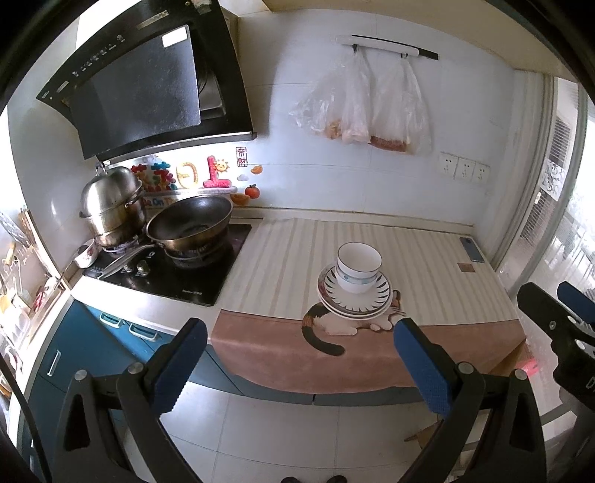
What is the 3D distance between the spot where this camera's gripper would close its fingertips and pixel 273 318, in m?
0.477

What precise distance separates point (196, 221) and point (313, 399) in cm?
86.8

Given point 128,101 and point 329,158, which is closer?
point 128,101

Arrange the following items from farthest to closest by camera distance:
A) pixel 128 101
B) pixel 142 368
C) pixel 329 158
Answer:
pixel 329 158, pixel 128 101, pixel 142 368

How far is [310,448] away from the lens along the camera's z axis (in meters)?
0.819

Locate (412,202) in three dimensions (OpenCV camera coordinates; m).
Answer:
(0.456, -0.195, 0.797)

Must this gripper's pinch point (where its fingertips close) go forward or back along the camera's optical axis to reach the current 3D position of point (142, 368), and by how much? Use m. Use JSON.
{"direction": "back", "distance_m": 0.065}

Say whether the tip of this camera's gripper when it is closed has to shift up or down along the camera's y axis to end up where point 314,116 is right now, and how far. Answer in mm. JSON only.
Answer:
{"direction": "up", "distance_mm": 443}

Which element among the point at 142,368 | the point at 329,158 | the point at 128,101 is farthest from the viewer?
the point at 329,158

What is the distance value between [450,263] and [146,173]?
53.91 inches

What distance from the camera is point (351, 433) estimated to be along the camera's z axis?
86.8 cm

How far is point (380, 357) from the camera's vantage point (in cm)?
48.6

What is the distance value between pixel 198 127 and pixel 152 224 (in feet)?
1.215

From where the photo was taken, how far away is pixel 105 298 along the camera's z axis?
623 millimetres

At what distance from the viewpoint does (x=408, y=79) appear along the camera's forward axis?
0.483m

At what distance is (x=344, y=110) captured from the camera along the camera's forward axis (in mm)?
575

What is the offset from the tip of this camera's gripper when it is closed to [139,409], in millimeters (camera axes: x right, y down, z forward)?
(-47, 13, -84)

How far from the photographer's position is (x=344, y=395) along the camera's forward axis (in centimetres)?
73.0

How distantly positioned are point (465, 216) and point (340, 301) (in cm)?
69.2

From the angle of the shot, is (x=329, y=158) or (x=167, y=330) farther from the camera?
(x=329, y=158)

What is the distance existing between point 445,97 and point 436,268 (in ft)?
1.952

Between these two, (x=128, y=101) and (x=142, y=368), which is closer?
(x=142, y=368)

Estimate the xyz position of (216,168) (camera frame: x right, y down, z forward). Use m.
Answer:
(-0.311, -0.340, 0.854)

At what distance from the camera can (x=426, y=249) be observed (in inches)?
30.59

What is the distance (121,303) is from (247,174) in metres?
0.672

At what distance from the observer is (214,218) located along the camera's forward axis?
2.574 ft

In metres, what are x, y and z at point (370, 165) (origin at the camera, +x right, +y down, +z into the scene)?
(0.268, -0.309, 0.740)
